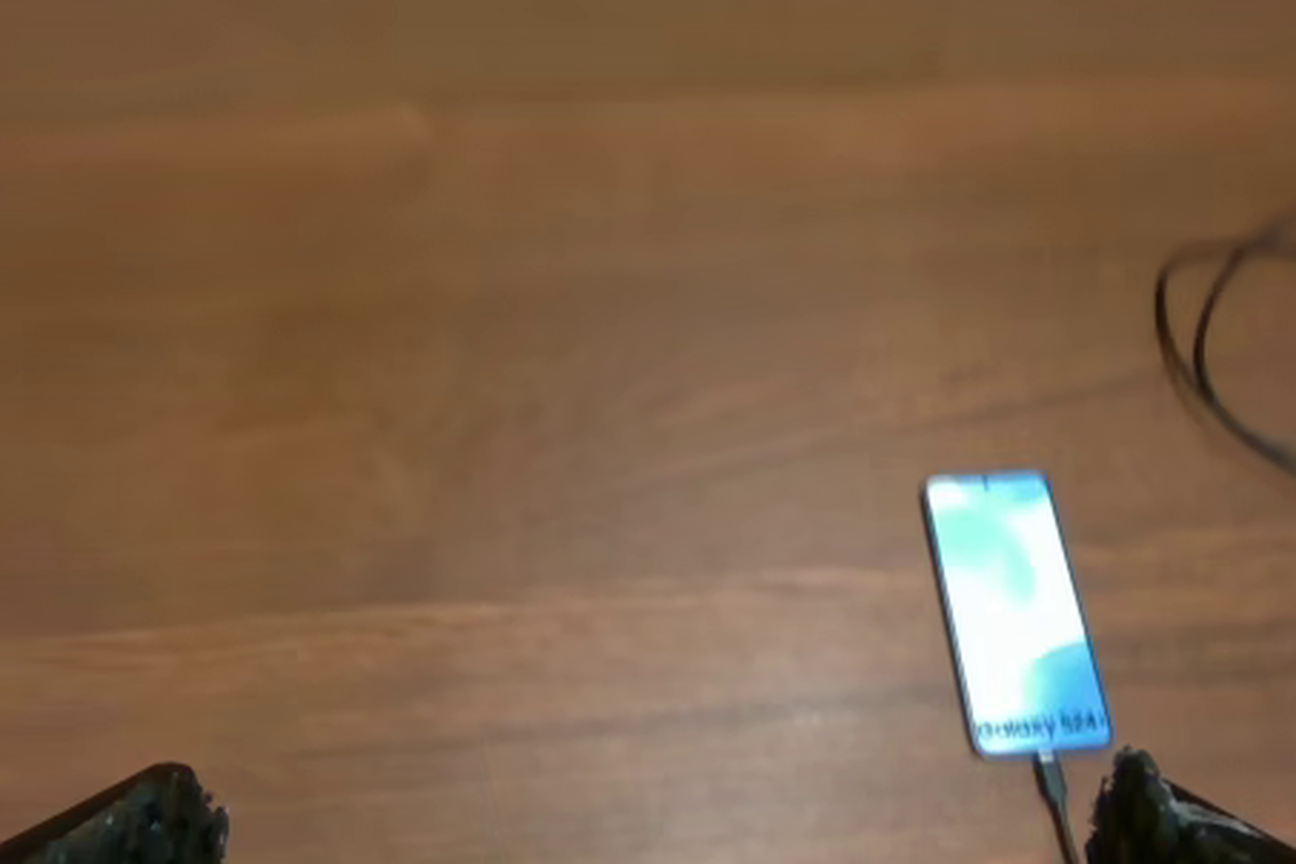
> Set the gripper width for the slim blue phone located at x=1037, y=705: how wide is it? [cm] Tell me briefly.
Close to 7.7 cm.
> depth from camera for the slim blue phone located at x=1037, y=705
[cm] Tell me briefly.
Depth: 49.7 cm.
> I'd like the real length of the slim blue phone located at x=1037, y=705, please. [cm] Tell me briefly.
Around 15.8 cm long.
